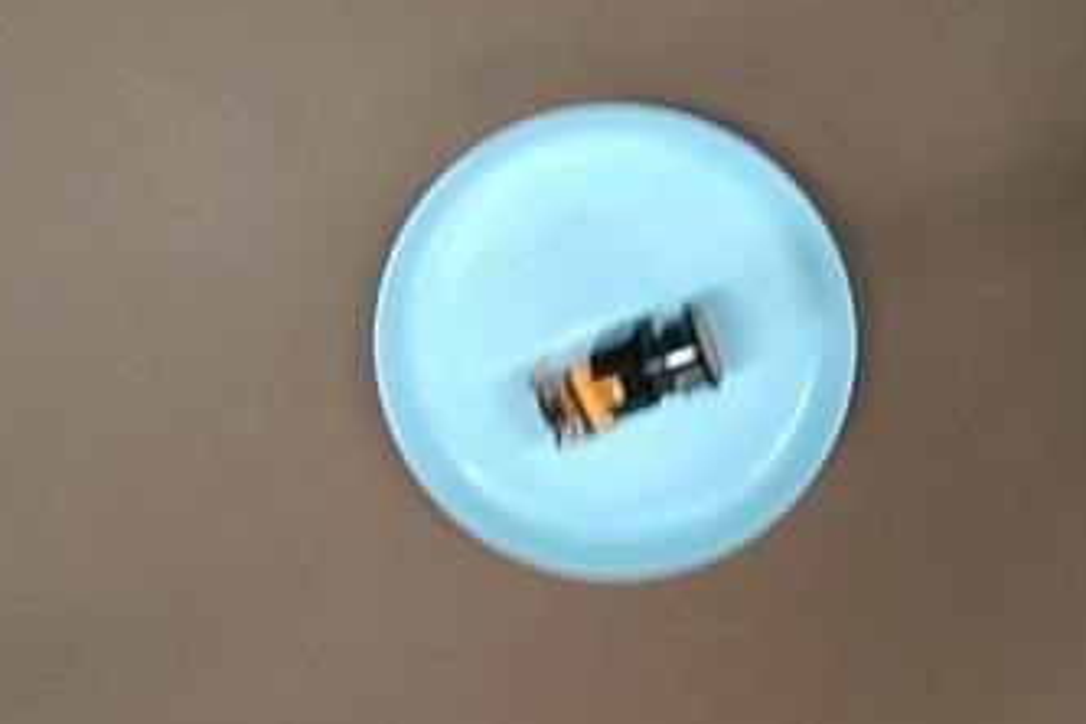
> Estimate the camera's range to the light blue plate.
About 48.8 centimeters.
> How broad is the light blue plate?
About 18.6 centimeters.
